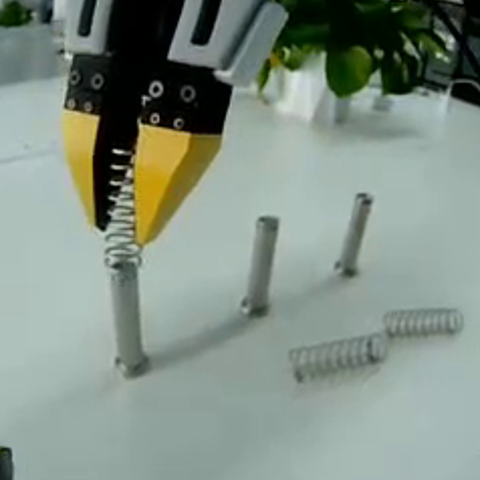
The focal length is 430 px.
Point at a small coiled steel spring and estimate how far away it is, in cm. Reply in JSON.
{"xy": [122, 232], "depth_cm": 16.1}
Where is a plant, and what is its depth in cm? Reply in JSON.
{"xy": [357, 17], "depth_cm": 54.0}
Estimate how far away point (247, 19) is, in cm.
11.3
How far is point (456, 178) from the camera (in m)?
0.54
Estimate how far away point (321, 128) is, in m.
0.67
